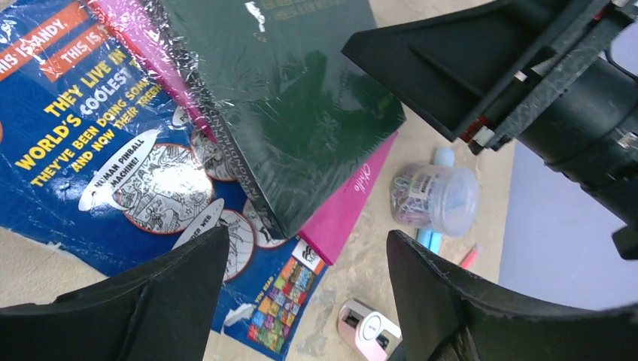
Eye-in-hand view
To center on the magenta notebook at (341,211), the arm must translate right.
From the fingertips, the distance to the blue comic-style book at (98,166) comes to 3.6 inches.
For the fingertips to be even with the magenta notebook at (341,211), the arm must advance 1.8 inches.
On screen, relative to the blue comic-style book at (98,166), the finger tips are lower.
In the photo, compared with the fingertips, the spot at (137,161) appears higher.
